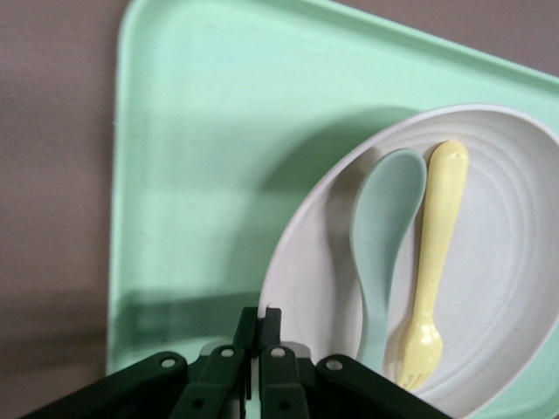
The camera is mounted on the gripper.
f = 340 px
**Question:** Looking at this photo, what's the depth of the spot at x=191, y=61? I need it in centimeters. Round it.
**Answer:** Its depth is about 13 cm.

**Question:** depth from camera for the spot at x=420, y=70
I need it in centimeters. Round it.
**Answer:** Close to 17 cm.

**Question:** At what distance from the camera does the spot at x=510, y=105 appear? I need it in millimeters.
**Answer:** The depth is 203 mm.

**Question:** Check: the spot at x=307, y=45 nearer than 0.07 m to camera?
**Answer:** no

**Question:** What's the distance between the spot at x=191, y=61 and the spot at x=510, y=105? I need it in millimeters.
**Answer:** About 188 mm apart.

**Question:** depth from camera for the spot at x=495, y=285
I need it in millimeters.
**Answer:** It's roughly 222 mm from the lens.

